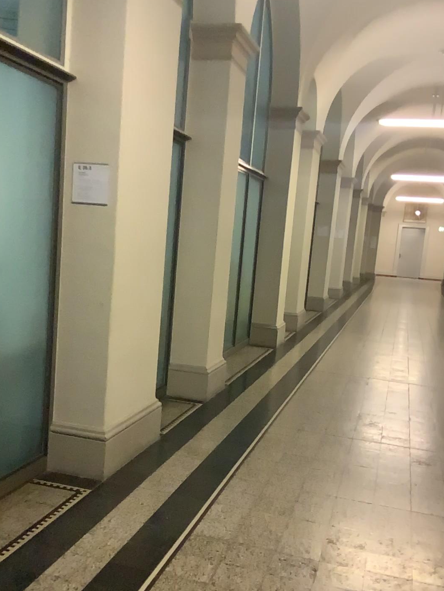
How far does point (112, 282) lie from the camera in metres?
3.74

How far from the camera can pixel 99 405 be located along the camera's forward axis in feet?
12.4

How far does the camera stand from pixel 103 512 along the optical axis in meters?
3.27

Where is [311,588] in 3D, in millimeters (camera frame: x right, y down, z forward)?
(369, 1207, 2725)

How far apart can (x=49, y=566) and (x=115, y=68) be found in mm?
2446

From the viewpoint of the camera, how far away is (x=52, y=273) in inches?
147

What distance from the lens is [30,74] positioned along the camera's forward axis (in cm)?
333

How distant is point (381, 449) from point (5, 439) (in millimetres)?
2530

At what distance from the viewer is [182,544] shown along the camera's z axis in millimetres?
3024

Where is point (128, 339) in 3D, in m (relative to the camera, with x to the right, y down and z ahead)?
(-0.55, 0.26, 3.95)

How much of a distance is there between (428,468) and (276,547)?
1635mm

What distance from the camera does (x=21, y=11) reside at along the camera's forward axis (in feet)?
11.0

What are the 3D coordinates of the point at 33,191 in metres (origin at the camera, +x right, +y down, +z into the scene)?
(-0.98, -0.54, 3.50)

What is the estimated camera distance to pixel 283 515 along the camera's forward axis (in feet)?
11.2

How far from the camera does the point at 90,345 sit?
3779 mm

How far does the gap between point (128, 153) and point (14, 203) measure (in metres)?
0.70
